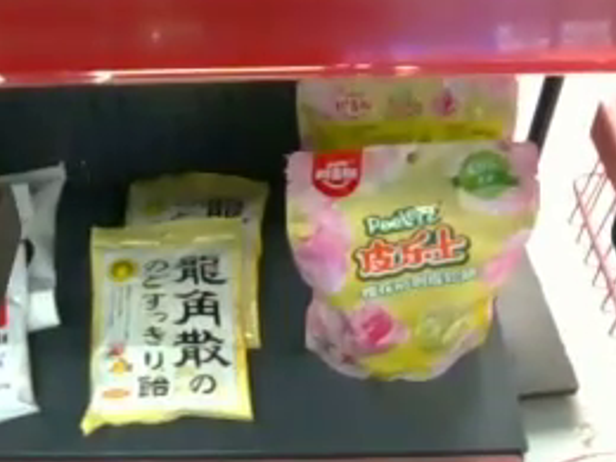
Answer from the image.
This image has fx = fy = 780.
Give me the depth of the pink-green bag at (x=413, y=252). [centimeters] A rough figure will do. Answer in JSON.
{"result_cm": 55}
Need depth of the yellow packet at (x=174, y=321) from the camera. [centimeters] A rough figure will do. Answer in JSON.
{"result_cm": 63}
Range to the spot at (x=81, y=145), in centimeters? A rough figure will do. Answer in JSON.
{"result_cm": 72}
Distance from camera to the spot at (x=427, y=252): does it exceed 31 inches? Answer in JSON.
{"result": false}
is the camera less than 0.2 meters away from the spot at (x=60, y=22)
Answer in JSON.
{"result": false}
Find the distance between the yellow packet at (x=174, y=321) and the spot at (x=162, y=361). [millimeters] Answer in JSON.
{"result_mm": 37}
